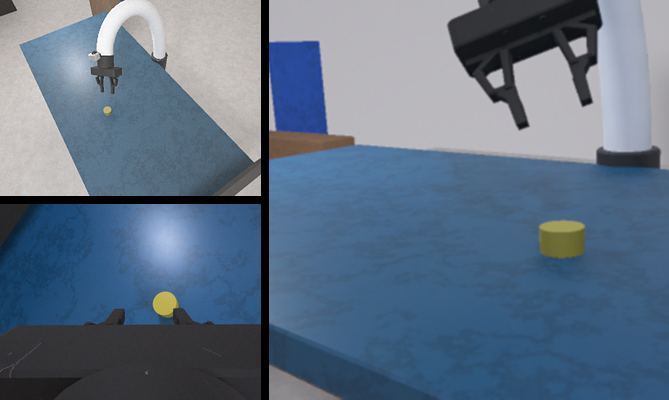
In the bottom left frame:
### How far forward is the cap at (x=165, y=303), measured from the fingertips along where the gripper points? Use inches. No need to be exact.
3 inches.

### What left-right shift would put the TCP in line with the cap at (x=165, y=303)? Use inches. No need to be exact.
Right 1 inch.

